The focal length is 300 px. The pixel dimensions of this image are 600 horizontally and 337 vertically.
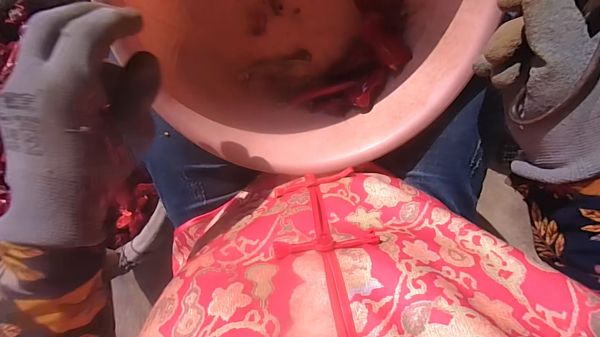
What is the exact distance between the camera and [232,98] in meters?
0.376

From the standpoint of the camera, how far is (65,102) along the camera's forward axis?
176 mm

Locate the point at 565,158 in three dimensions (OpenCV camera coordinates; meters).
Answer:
(0.196, -0.008, 0.225)

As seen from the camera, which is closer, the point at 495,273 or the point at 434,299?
the point at 434,299

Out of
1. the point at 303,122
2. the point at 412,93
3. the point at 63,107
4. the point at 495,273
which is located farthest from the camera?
the point at 303,122

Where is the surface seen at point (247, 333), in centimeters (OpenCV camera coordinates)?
(-2.9, 9.1, 16.8)

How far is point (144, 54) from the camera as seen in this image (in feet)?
0.730

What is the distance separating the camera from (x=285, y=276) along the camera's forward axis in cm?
20.2

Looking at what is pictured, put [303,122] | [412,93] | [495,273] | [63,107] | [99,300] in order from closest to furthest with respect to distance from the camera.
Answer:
1. [63,107]
2. [495,273]
3. [99,300]
4. [412,93]
5. [303,122]

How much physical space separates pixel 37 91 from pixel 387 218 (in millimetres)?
260

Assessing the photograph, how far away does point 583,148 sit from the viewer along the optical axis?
0.214 meters

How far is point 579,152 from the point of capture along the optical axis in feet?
0.710

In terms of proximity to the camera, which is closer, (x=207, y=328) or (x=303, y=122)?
(x=207, y=328)

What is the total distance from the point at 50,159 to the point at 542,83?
1.052 ft

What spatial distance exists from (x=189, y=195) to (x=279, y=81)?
0.180 m

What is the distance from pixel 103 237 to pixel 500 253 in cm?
29.4

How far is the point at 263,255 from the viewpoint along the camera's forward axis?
0.227m

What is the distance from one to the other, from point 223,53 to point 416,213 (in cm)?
27.4

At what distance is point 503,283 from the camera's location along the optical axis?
21.1 cm

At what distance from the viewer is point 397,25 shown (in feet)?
1.106

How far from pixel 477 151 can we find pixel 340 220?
0.184m

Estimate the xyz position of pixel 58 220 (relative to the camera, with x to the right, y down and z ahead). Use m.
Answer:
(-0.150, 0.032, 0.188)

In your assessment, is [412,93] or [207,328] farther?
[412,93]
